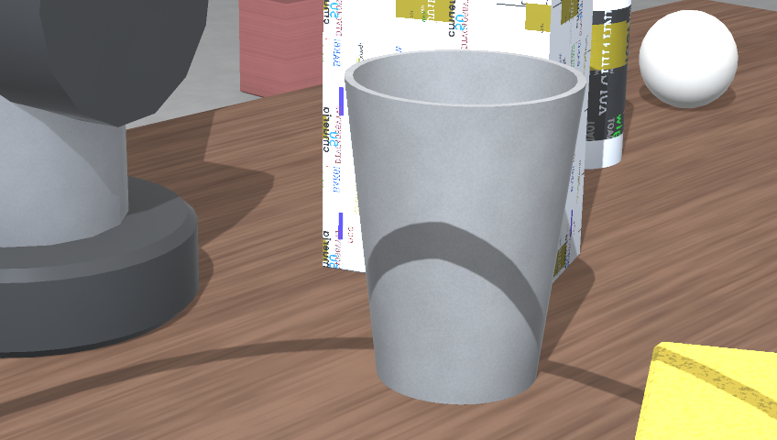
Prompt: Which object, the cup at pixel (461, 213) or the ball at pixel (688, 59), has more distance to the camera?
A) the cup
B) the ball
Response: B)

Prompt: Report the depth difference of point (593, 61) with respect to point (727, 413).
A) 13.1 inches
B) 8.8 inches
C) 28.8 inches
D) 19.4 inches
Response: A)

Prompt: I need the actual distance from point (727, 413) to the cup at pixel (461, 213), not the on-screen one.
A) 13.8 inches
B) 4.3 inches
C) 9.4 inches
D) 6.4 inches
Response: B)

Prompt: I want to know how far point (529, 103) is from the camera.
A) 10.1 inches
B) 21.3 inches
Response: B)

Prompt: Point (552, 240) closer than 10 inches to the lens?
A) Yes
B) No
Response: B)

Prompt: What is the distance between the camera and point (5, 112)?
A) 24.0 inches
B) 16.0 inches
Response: A)

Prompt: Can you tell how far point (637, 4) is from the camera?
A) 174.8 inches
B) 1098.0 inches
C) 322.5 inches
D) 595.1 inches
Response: A)

